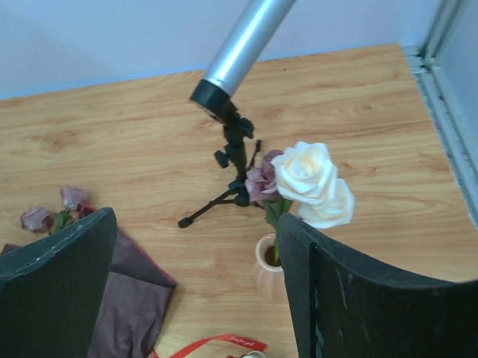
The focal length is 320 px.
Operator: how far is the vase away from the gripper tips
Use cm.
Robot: 21.0 cm.
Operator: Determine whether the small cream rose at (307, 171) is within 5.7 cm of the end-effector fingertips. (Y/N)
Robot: N.
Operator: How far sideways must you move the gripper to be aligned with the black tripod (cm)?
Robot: 3.3 cm to the right.
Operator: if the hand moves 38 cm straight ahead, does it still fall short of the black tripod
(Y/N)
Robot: N.
